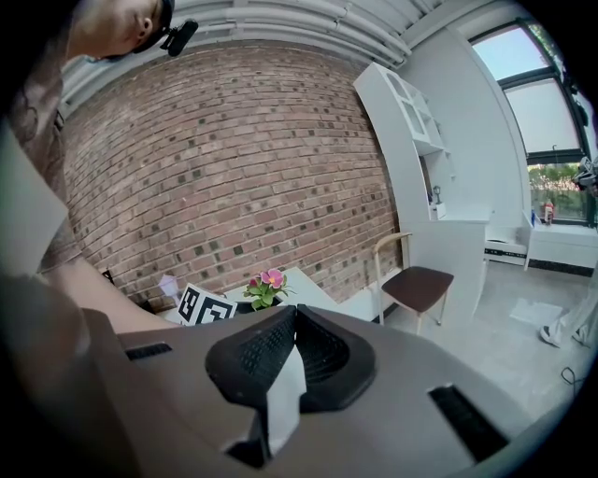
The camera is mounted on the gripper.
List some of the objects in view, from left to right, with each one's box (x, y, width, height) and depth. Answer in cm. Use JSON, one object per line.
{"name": "pink potted flower", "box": [244, 269, 50, 42], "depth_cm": 30.5}
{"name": "brown wooden chair", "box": [374, 232, 80, 103], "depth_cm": 65.0}

